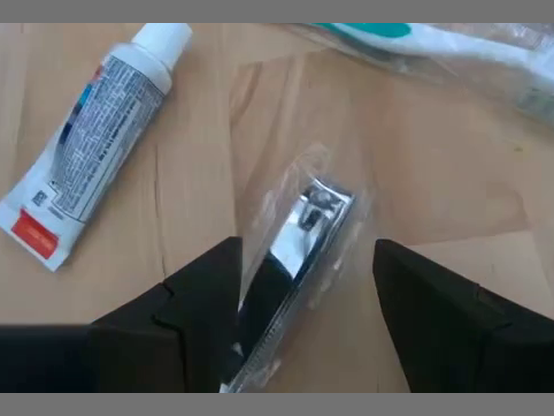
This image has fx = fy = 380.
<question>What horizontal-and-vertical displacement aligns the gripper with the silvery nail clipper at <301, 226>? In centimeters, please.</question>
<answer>Left by 0.4 cm; up by 0.4 cm</answer>
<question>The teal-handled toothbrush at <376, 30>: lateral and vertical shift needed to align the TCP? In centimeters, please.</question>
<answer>Right by 2.3 cm; up by 6.2 cm</answer>
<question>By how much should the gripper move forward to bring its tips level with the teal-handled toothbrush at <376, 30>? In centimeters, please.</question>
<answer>4.7 cm</answer>
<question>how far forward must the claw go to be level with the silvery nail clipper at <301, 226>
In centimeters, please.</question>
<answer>0.9 cm</answer>
